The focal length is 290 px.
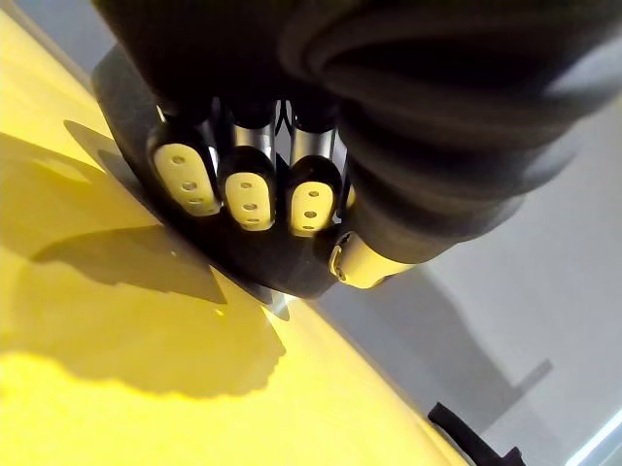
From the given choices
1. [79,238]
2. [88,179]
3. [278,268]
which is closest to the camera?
[79,238]

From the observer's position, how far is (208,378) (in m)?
0.085

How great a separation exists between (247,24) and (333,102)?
3.3 cm

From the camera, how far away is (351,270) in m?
0.115

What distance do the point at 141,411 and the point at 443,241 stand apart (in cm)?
7.6

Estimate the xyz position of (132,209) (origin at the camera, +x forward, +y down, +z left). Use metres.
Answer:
(0.129, -0.014, 0.081)

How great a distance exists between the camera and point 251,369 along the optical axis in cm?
10.7

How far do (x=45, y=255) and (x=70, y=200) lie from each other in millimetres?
36

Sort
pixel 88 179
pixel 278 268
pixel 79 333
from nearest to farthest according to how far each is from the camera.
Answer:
pixel 79 333, pixel 88 179, pixel 278 268

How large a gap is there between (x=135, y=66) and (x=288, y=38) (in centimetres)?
3.9

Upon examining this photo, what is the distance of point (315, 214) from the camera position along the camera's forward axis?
4.59 inches

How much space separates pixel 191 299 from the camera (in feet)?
0.366

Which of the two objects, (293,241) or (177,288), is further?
(293,241)

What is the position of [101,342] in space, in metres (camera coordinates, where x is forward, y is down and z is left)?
(0.062, 0.021, 0.045)

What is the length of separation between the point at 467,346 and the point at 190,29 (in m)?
0.710

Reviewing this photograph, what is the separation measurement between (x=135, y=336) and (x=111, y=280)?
21 millimetres

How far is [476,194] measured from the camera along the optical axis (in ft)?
0.194

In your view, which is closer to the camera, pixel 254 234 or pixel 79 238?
pixel 79 238

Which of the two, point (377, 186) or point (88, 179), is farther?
point (88, 179)

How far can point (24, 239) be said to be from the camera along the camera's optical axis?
0.068 m

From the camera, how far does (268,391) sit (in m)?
0.105

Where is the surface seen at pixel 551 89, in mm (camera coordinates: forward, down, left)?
(45, -23, -36)

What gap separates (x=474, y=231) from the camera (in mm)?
73
